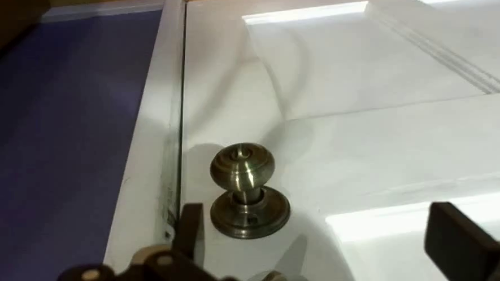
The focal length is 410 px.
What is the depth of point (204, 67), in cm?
67.8
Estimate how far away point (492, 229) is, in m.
0.340
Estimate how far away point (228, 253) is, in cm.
32.1
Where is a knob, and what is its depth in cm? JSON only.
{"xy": [250, 210], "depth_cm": 34.1}
